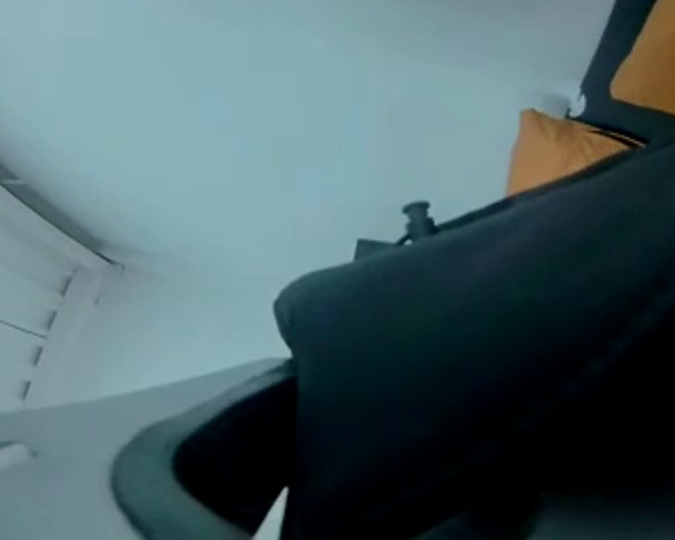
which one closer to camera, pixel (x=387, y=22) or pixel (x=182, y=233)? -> pixel (x=387, y=22)
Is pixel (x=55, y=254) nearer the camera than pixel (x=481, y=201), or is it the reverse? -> pixel (x=481, y=201)
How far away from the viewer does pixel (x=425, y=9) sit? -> 0.33 m
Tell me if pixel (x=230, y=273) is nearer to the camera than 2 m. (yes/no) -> yes
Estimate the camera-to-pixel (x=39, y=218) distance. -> 1.30 m
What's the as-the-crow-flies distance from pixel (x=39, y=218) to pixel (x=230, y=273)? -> 1.10 m
